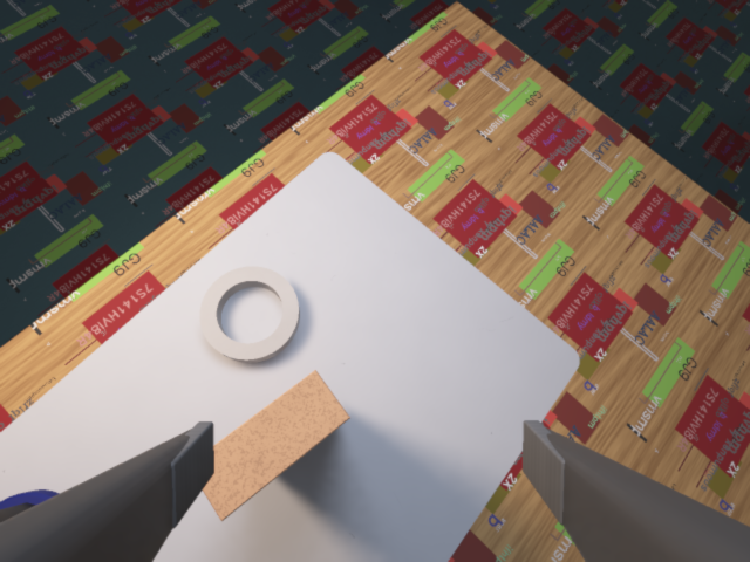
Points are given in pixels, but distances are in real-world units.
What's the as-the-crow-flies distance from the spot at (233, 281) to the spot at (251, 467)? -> About 11.6 inches.
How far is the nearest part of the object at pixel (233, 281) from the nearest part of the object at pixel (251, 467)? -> About 2.7 inches.
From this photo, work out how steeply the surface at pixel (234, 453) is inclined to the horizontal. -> About 0°.
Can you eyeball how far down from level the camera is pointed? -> About 70°.
